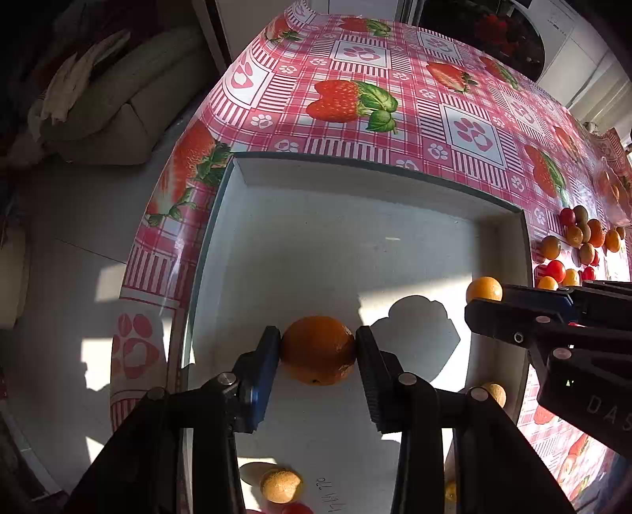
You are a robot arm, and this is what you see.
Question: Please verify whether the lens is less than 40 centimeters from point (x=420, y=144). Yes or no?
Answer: Yes.

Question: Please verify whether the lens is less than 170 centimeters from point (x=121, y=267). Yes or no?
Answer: Yes.

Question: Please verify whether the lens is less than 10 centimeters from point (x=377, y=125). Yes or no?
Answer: No.

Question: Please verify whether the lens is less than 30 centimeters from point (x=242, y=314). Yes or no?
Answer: Yes.

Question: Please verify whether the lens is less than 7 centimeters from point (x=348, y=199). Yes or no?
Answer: No.

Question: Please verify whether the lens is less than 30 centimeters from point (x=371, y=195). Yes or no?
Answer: Yes.

